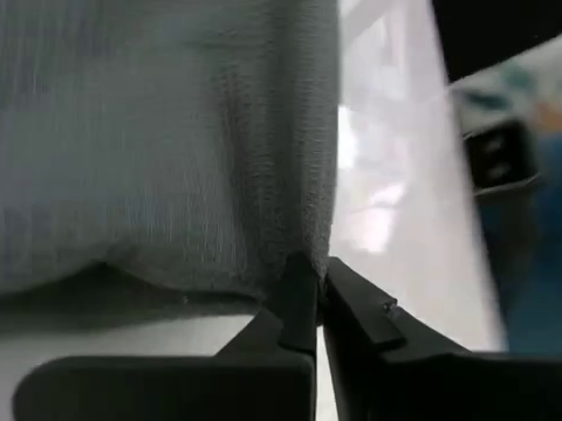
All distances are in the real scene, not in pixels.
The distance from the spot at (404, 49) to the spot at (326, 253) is 213 mm.
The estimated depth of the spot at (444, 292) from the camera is 224 mm.
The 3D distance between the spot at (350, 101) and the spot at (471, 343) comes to 163 mm.
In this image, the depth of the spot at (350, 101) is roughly 207 mm.
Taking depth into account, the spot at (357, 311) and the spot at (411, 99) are 216 mm apart.
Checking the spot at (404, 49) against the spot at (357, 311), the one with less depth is the spot at (357, 311).
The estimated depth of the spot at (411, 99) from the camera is 252 mm.
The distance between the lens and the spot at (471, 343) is 231 mm.
